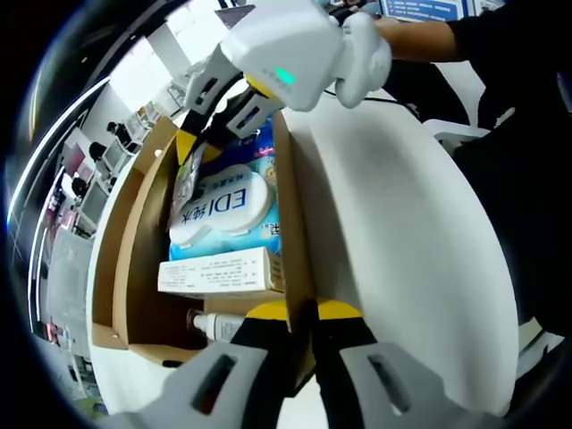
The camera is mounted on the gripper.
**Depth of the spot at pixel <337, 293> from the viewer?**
Around 152 mm.

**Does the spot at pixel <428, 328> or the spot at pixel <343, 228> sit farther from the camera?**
The spot at pixel <343, 228> is the more distant one.

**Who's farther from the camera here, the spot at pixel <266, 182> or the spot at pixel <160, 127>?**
The spot at pixel <160, 127>, I'd say.

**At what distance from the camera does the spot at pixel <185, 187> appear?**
Its depth is about 161 mm.

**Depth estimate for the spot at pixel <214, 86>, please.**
Looks like 113 mm.

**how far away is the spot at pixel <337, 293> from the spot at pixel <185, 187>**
About 176 mm, straight-line.

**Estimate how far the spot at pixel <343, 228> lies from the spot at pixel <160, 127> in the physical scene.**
It's about 317 mm.

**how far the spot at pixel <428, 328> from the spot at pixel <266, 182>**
It's about 187 mm.

